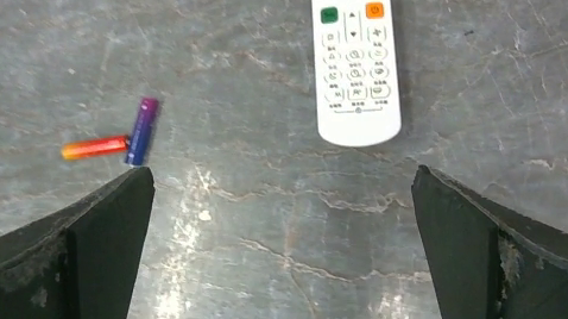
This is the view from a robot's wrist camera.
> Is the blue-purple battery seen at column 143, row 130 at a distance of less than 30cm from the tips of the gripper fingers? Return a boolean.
true
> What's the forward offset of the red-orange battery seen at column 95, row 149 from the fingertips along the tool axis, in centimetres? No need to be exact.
9cm
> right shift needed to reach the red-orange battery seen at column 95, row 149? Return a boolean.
false
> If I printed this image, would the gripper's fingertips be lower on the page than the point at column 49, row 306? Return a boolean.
false
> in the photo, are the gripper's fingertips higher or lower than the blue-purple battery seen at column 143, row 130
lower
